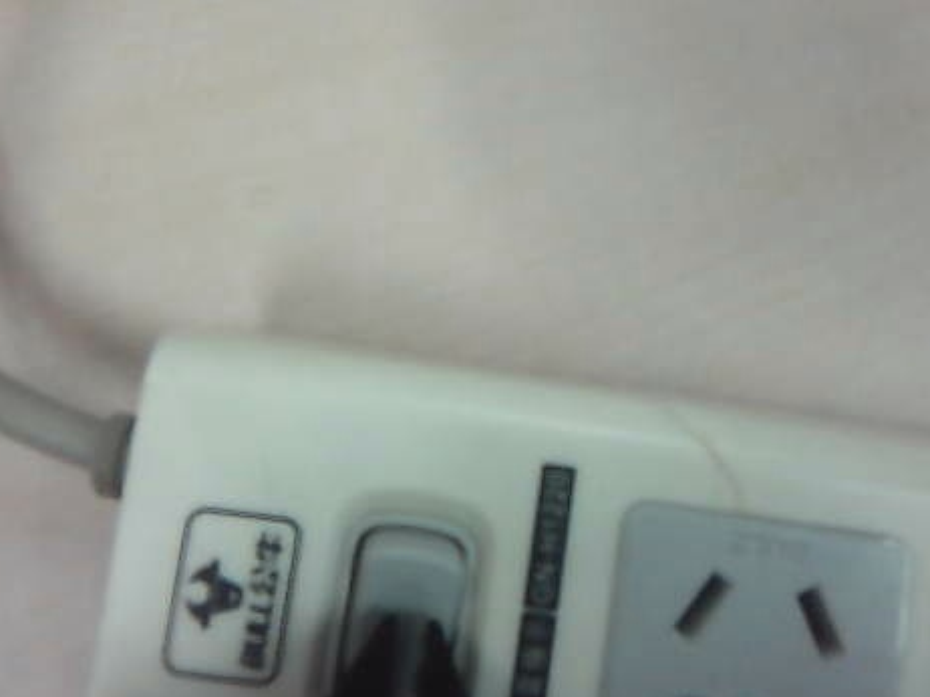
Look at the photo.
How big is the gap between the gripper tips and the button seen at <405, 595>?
about 0.6 cm
